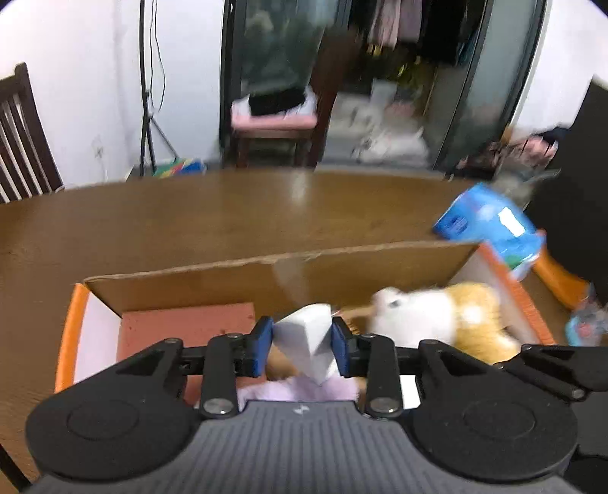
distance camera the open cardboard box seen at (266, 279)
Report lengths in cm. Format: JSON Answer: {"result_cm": 18.9}
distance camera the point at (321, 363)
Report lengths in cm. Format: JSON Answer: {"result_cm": 13.9}
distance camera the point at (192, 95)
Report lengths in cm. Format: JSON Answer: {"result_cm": 127.4}
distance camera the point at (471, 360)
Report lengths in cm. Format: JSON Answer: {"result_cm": 7.8}
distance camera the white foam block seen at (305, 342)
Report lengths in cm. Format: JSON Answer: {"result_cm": 13.2}
